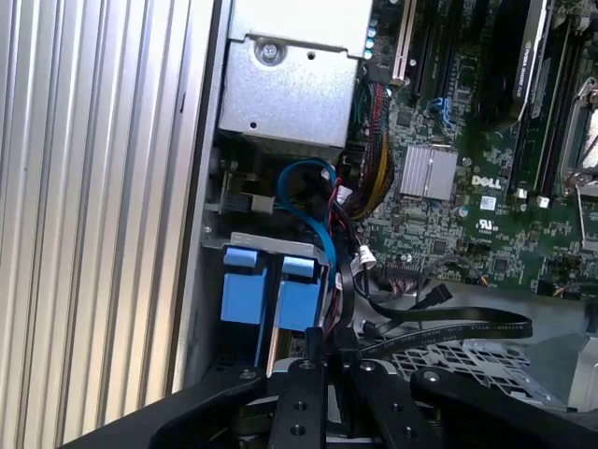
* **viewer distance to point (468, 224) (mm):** 327
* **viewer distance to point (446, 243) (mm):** 329
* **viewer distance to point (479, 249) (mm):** 327
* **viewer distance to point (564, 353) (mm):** 268
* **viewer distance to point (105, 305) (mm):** 359
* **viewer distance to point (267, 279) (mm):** 205
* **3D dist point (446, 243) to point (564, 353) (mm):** 118
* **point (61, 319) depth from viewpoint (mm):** 360
